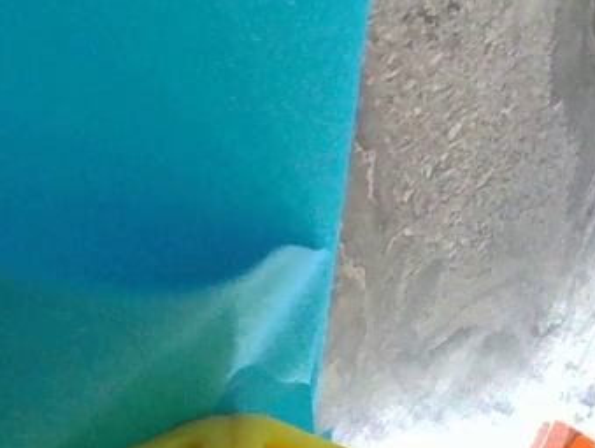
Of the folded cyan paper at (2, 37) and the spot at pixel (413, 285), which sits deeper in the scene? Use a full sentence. Seen from the camera, of the folded cyan paper at (2, 37) and the spot at pixel (413, 285) the further one is the spot at pixel (413, 285).
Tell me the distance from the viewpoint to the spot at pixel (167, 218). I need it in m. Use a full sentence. The spot at pixel (167, 218) has a depth from the camera of 0.065 m.
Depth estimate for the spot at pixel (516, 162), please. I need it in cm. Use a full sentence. The distance between the lens and the spot at pixel (516, 162) is 14.4 cm.
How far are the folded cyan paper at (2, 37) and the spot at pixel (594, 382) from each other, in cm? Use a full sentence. Between the folded cyan paper at (2, 37) and the spot at pixel (594, 382), the distance is 41.9 cm.
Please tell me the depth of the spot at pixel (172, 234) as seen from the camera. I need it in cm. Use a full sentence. The camera sees the spot at pixel (172, 234) at a depth of 6.7 cm.
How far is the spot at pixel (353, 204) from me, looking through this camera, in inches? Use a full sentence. In camera coordinates, the spot at pixel (353, 204) has a depth of 3.8 in.
